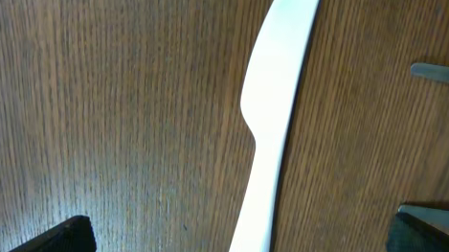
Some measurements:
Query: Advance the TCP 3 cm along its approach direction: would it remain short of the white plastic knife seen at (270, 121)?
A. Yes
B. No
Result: A
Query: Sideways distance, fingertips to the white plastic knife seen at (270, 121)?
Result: 1.3 cm to the right
